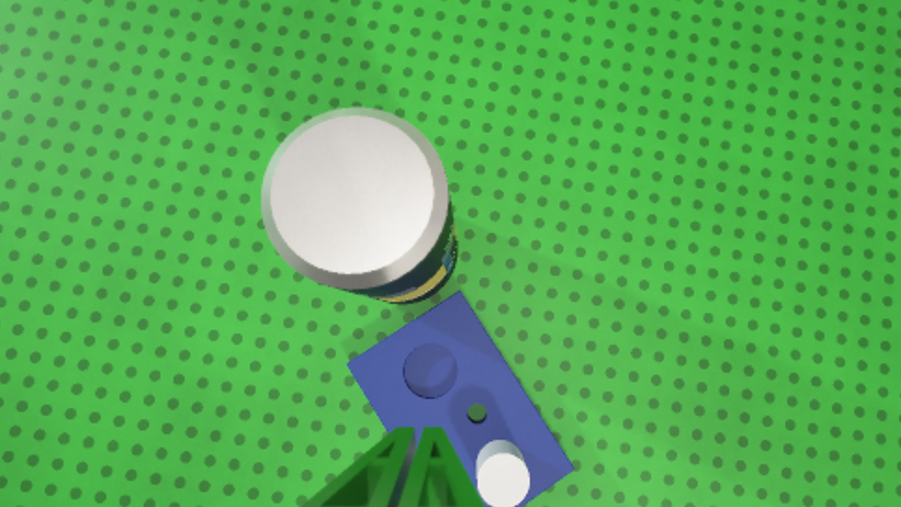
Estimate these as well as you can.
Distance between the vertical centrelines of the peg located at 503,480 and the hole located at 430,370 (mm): 53
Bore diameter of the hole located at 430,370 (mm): 25
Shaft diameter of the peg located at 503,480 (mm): 21
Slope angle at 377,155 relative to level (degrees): 0
